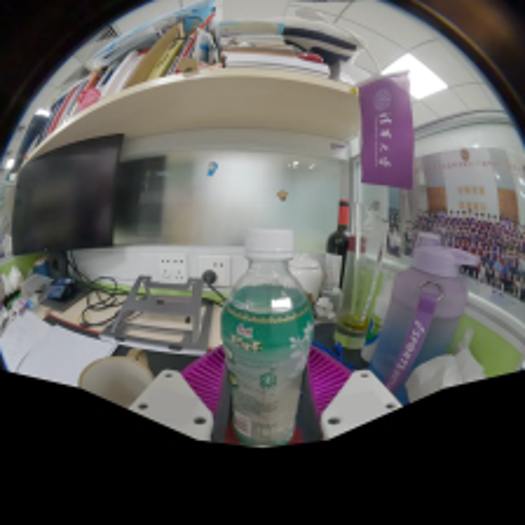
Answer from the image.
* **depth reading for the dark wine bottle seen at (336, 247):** 47 centimetres
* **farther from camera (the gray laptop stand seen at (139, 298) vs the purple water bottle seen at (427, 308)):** the gray laptop stand
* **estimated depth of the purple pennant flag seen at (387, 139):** 21 centimetres
